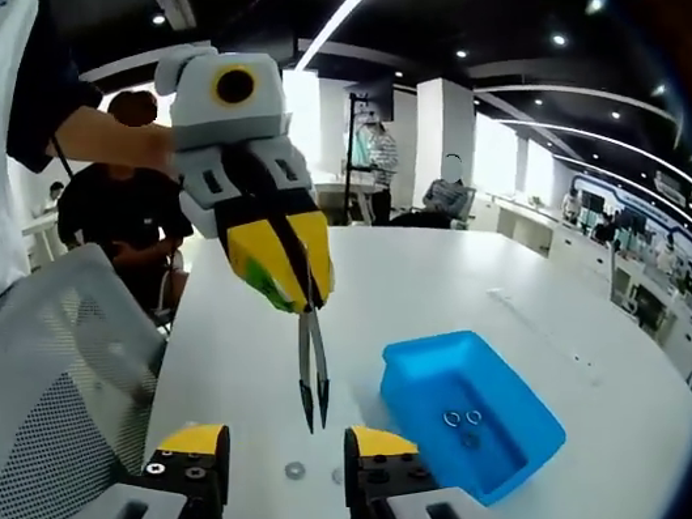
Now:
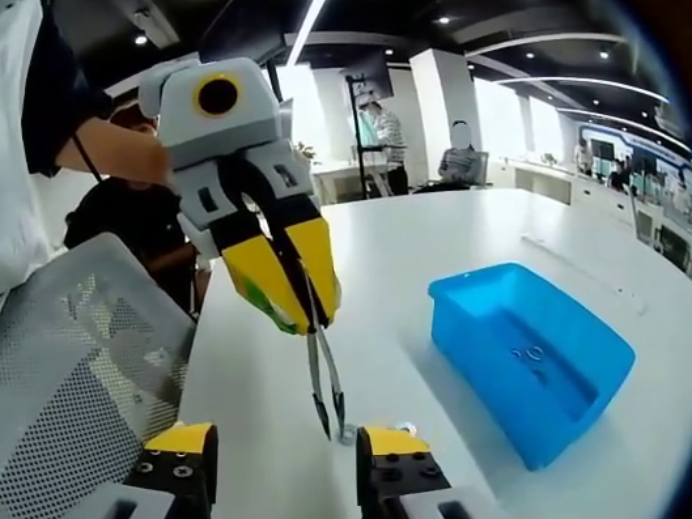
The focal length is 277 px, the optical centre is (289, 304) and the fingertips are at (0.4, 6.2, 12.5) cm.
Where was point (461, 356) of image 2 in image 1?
[402, 415]
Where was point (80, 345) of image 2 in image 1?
[62, 355]
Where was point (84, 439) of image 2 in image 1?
[64, 450]
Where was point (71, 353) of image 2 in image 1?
[54, 363]
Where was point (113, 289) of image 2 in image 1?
[90, 299]
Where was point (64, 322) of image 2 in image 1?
[47, 331]
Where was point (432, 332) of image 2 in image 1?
[380, 390]
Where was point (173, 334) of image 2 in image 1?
[142, 347]
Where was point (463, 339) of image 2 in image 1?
[407, 399]
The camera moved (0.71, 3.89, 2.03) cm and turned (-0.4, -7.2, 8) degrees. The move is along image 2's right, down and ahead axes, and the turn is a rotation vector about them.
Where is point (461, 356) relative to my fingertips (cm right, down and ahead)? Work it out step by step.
In image 1: (402, 415)
Lens distortion: too large to triangulate
Depth ≈ 17.7 cm
Right of the camera ≈ 12.9 cm
Down from the camera ≈ 3.9 cm
Offset = (right, down, depth) - fingertips = (12.9, 3.9, 17.7) - (0.4, 6.2, 12.5) = (12.5, -2.3, 5.2) cm
If I closed now, would that point be between the fingertips? no
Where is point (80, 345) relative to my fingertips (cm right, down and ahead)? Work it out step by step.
In image 1: (62, 355)
Lens distortion: too large to triangulate
Depth ≈ 19.1 cm
Right of the camera ≈ -18.4 cm
Down from the camera ≈ 3.7 cm
Offset = (right, down, depth) - fingertips = (-18.4, 3.7, 19.1) - (0.4, 6.2, 12.5) = (-18.8, -2.5, 6.6) cm
If I closed now, would that point be between the fingertips? no
